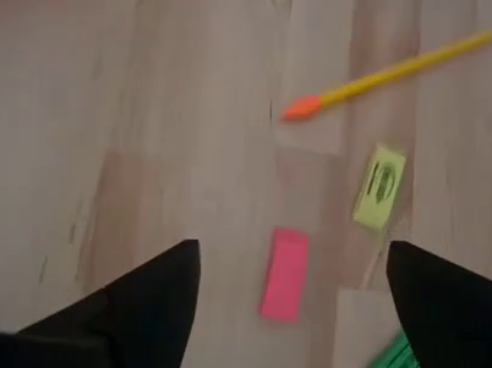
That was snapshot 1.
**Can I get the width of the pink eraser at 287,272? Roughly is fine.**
2 cm

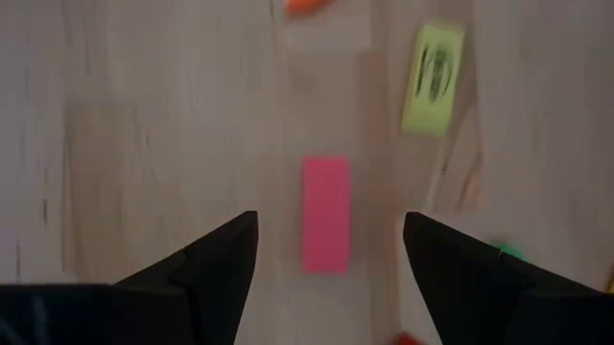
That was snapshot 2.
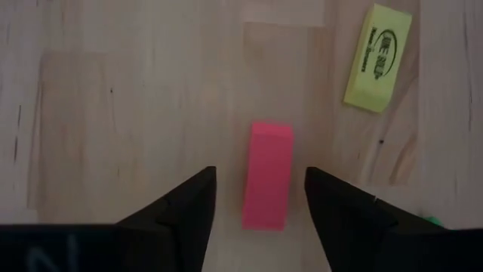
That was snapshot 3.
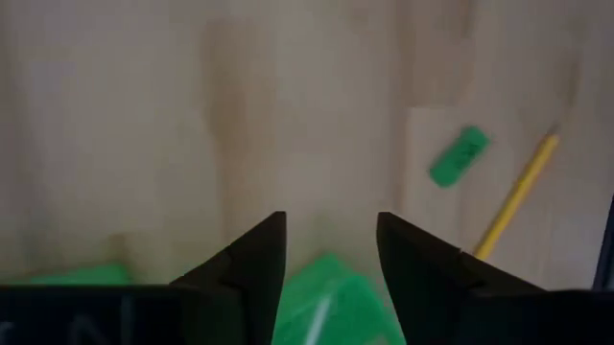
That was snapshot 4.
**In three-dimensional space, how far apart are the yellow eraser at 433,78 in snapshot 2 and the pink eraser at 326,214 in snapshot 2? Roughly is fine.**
8 cm

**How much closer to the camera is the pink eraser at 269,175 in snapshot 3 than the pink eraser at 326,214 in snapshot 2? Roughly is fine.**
3 cm

